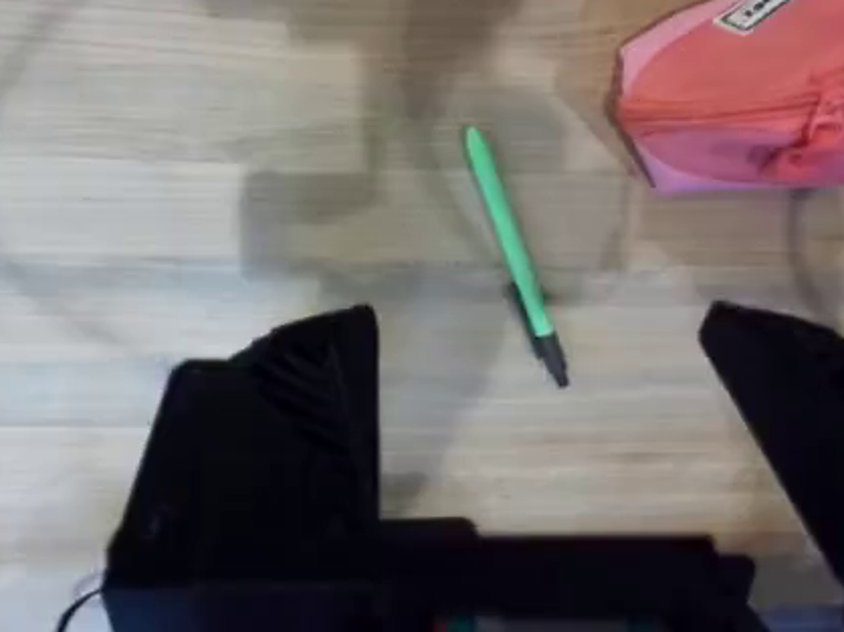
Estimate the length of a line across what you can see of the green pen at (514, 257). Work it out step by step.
Real span ≈ 14.6 cm
Edge pixels: (467, 127), (561, 385)
Span in the image = sqrt((561 - 467)^2 + (385 - 127)^2) = 275 px
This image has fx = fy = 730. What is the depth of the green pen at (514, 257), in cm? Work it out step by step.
Depth = focal length * real span / span in the image = 730 * 14.6 / 275 = 38.8 cm
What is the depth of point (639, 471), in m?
0.419
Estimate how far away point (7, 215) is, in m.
0.344
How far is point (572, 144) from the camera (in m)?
0.360
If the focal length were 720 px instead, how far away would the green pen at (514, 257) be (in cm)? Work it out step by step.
Depth = focal length * real span / span in the image = 720 * 14.6 / 275 = 38.2 cm
